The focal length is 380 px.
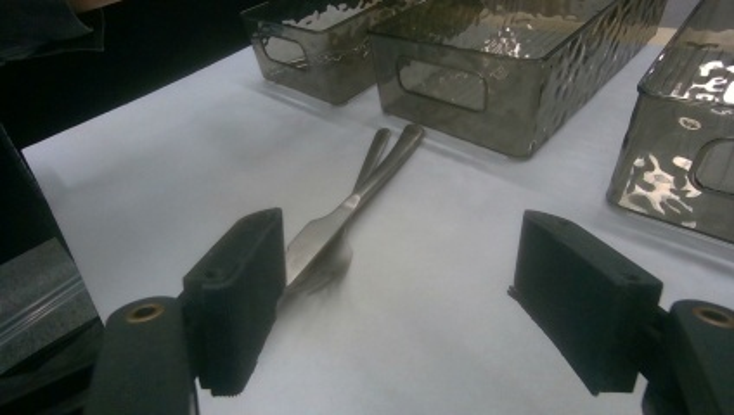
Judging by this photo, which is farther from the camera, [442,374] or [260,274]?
[442,374]

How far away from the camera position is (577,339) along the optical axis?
0.077 metres

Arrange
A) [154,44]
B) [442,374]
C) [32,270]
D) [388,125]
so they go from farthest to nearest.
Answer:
[32,270] > [154,44] > [388,125] > [442,374]

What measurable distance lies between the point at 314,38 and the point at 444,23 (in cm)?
13.3

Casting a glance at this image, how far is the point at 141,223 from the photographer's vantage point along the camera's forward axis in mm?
304

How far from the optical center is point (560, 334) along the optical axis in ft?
0.272

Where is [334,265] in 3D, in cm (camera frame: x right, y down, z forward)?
(-1.9, 3.6, 23.4)

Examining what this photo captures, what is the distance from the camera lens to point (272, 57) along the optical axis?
1.377 ft

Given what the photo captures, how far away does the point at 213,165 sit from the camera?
348 mm

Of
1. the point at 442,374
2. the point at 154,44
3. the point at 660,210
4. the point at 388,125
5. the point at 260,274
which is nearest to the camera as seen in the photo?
the point at 260,274

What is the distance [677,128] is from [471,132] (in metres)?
0.133

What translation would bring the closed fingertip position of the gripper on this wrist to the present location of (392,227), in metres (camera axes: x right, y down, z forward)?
(0.008, 0.007, 0.140)

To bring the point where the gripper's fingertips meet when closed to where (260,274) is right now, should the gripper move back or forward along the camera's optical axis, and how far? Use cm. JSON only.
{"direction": "back", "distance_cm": 3.3}

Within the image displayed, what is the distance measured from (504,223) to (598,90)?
0.178 m

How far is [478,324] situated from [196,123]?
1.195 feet

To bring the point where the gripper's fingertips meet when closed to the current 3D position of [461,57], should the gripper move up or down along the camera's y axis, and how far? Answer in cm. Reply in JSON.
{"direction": "up", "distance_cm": 10.9}

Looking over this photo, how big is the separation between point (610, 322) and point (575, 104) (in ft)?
0.908

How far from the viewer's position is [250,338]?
74mm

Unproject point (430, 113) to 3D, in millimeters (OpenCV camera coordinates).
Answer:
(53, -79, 313)

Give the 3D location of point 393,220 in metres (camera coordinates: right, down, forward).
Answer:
(0.019, 0.009, 0.257)

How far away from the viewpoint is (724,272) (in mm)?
191

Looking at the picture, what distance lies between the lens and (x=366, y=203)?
0.268 meters

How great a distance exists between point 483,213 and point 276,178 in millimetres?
169

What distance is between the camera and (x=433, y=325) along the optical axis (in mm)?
197

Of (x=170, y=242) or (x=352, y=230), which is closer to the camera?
(x=352, y=230)

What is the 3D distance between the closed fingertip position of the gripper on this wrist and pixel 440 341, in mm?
103
